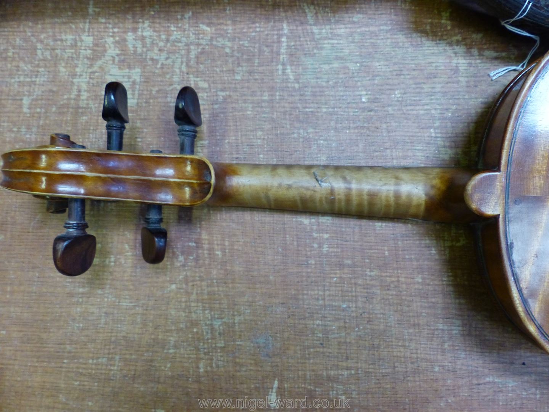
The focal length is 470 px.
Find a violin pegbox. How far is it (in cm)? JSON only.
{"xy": [112, 179], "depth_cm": 21.2}
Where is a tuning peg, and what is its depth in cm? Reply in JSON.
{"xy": [153, 233], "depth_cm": 22.0}
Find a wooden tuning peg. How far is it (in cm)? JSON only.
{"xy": [74, 242], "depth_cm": 21.5}
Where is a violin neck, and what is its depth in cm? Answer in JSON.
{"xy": [345, 191], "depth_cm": 22.6}
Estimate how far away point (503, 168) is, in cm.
19.9
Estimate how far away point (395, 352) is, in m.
0.243
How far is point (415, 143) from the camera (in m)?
0.245
